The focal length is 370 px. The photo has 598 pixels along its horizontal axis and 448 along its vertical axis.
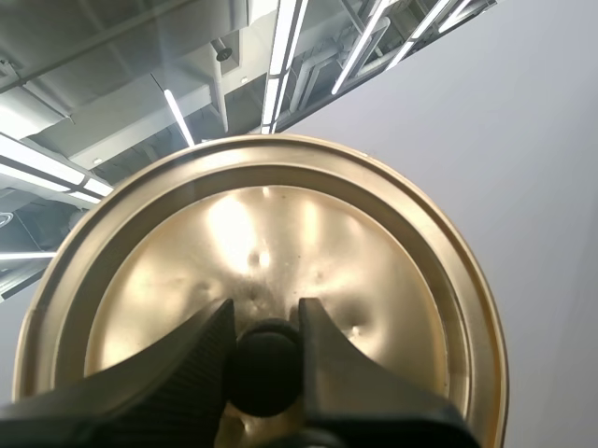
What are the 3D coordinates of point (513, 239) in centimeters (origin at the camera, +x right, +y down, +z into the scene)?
(23.0, 2.3, 39.7)

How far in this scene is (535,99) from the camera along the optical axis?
16.24 inches

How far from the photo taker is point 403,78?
41.9 cm

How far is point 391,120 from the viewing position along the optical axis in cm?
40.6

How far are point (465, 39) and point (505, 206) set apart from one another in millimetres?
206

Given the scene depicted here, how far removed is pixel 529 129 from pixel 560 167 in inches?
2.25

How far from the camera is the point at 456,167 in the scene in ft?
1.305

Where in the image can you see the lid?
[308, 243]

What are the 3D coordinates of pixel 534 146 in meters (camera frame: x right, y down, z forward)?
(0.258, -0.081, 0.403)

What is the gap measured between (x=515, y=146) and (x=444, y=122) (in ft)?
0.270

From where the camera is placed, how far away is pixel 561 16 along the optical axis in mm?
438

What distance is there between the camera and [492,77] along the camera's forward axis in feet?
1.379

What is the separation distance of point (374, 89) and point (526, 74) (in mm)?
180

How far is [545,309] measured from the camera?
1.272 feet

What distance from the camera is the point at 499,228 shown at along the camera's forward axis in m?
0.400
